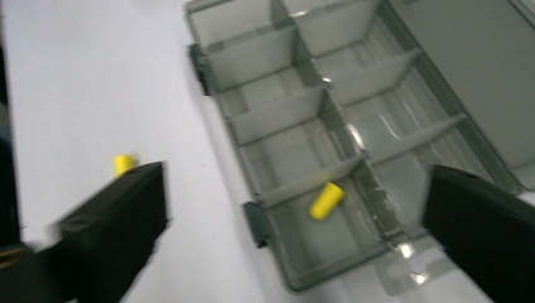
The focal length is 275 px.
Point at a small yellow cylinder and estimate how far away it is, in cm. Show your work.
Pixel: (327, 201)
Opposite edges: (314, 217), (337, 186)
Size in the image = sqrt((337 - 314)^2 + (217 - 186)^2) = 39 px
Physical size ≈ 2.4 cm
Distance = focal length * physical size / size in the image = 275 * 2.4 / 39 = 16.9 cm
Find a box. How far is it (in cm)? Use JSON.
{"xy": [278, 114], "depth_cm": 17.4}
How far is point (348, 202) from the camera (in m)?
0.180
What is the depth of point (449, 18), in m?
0.220
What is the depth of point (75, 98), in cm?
22.2
